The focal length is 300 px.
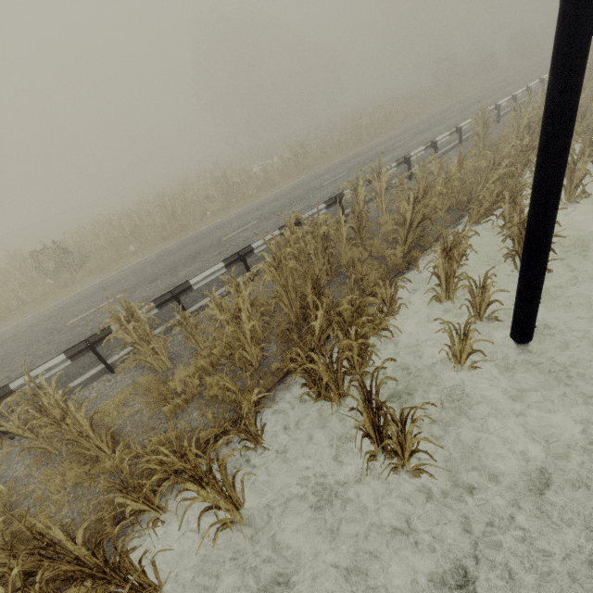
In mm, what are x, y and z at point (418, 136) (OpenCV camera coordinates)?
(7076, -9282, 17219)

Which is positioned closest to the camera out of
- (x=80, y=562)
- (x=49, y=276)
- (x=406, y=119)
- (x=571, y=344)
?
(x=80, y=562)

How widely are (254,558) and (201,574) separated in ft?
2.21

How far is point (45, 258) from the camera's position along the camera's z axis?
49.0 ft

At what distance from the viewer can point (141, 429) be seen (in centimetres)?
511

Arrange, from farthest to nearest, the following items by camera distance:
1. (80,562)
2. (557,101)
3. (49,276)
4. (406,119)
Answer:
1. (406,119)
2. (49,276)
3. (80,562)
4. (557,101)

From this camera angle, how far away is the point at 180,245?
13289 millimetres

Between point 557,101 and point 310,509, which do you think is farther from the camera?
point 310,509

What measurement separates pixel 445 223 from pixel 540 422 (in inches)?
227

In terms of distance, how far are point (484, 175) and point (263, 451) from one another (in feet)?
29.0

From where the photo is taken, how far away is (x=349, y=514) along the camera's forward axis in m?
3.68

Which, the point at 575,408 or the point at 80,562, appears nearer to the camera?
the point at 80,562

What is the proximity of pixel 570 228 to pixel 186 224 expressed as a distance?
1621cm

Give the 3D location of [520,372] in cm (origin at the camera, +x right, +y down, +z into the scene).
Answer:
(349, 118, 462)

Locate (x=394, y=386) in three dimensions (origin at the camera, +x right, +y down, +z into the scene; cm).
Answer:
(165, 153, 501)

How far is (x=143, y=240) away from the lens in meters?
16.1

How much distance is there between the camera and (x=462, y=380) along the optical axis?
4770 millimetres

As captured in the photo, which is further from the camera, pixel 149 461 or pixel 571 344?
pixel 571 344

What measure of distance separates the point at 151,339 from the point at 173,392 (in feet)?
4.25

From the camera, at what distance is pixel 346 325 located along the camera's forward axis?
175 inches

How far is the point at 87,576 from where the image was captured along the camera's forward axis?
8.84ft

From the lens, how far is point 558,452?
11.9 feet
